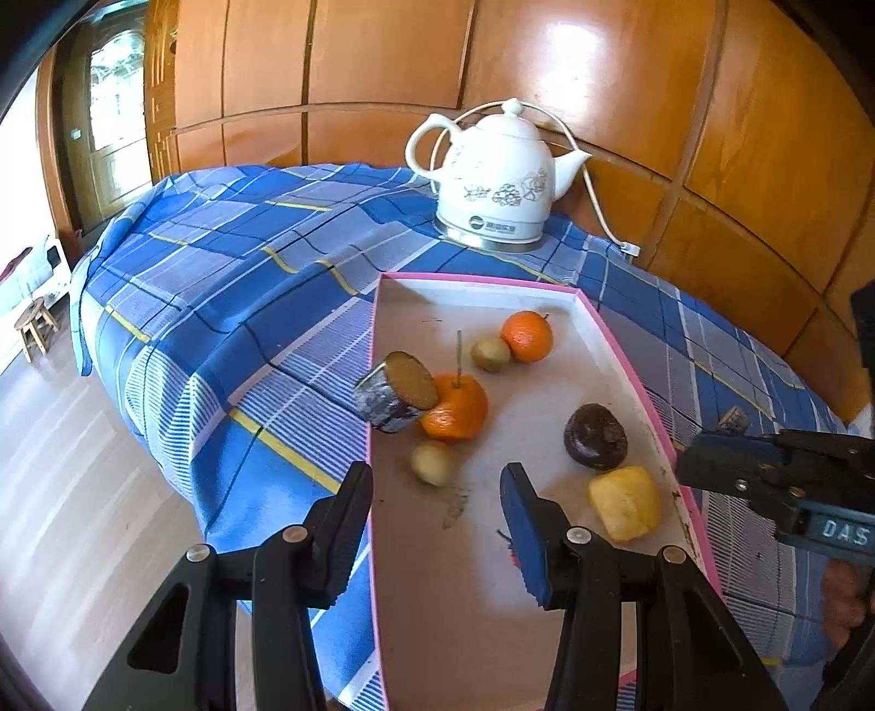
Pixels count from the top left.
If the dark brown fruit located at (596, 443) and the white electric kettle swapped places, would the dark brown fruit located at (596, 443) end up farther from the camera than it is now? yes
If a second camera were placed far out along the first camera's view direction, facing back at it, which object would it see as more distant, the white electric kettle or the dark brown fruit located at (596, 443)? the dark brown fruit
